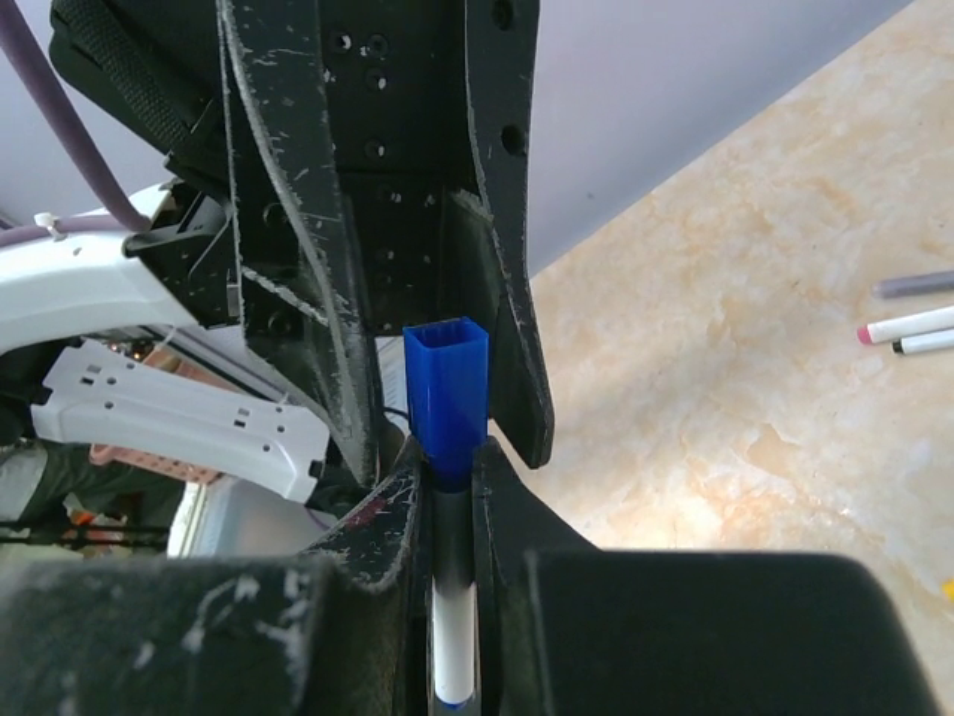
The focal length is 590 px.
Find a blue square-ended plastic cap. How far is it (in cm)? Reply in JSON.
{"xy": [449, 351], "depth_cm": 10.4}
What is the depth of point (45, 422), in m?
0.388
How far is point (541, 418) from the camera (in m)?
0.122
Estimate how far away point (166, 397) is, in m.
0.420
